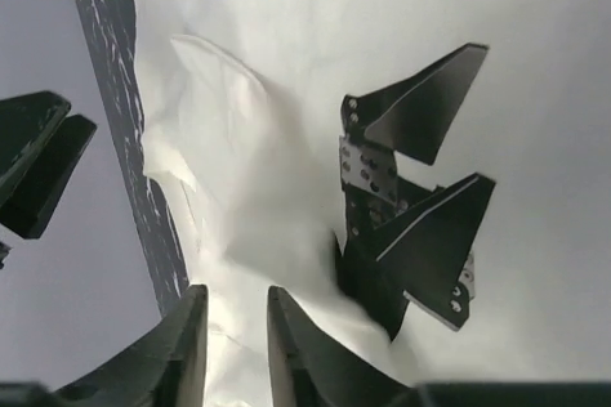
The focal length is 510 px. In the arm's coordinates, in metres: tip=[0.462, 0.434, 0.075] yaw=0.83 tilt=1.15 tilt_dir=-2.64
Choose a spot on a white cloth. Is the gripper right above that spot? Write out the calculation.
White cloth: at (270, 18)
Spot straight below the gripper: (388, 251)
Offset right in the picture ≈ -0.081 m
Offset up in the picture ≈ 0.062 m
Picture right, in the arm's axes = (cos(yaw), sin(yaw)) = (cos(0.83), sin(0.83)) = (0.675, 0.738)
Picture up, in the arm's axes = (-sin(yaw), cos(yaw)) = (-0.738, 0.675)
Move = offset right × picture right + offset up × picture up = -0.081 × (0.675, 0.738) + 0.062 × (-0.738, 0.675) = (-0.100, -0.018) m
Target = tip + move = (0.462, 0.434) + (-0.100, -0.018) = (0.362, 0.416) m
Distance to move = √((-0.100)² + (-0.018)²) = 0.102 m
Lined up (within 0.02 m)? 0.102 ≥ 0.02, so no
